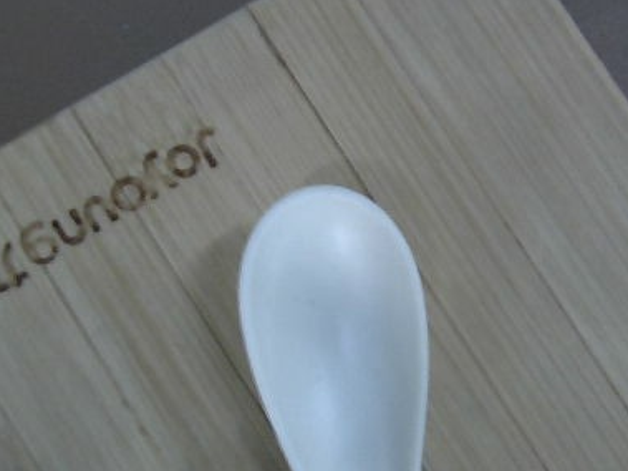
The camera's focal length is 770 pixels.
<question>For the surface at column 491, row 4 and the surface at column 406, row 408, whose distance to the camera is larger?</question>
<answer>surface at column 491, row 4</answer>
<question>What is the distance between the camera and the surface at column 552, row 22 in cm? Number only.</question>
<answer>17.8</answer>
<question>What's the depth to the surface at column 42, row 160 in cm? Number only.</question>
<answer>17.1</answer>
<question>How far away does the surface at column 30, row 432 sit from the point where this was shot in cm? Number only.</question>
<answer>16.1</answer>
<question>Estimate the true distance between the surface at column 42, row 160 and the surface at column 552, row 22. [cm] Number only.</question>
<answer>11.8</answer>
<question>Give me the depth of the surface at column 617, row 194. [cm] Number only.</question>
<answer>17.1</answer>
